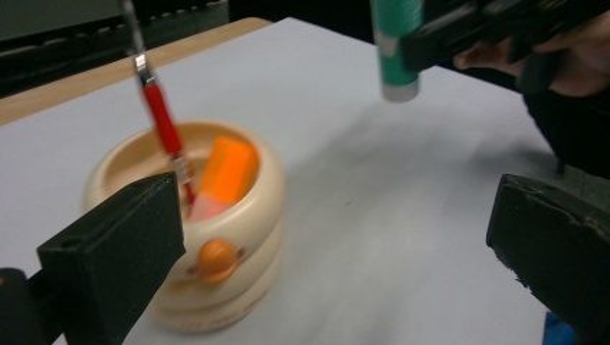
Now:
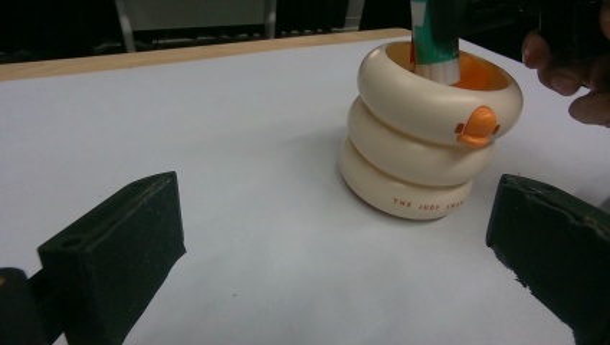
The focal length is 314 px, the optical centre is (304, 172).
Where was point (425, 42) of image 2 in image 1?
moved
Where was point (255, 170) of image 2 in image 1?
hidden
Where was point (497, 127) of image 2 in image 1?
[242, 250]
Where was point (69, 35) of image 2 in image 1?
out of view
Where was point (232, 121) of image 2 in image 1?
out of view
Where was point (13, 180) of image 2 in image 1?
out of view
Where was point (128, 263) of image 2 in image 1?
on the gripper
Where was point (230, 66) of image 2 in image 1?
[10, 141]
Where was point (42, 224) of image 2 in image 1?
out of view
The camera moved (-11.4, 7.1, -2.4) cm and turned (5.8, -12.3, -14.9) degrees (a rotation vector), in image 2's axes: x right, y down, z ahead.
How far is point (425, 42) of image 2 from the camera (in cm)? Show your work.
Match in image 1: it moved, so can't triangulate
Depth: about 17.7 cm
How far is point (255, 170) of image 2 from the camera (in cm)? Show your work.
Match in image 1: hidden, so can't triangulate
Depth: about 24.8 cm
